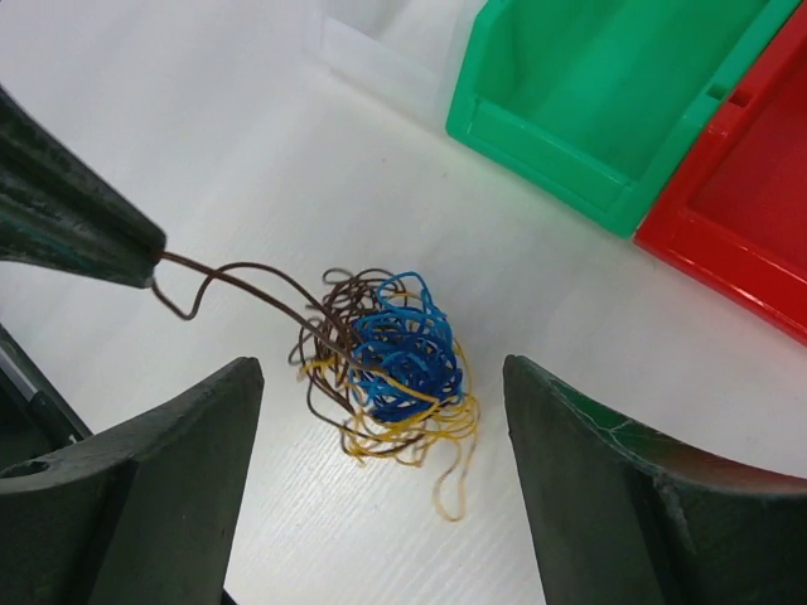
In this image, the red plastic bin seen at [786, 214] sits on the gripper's right.
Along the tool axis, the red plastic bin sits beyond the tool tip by 0.131 m.
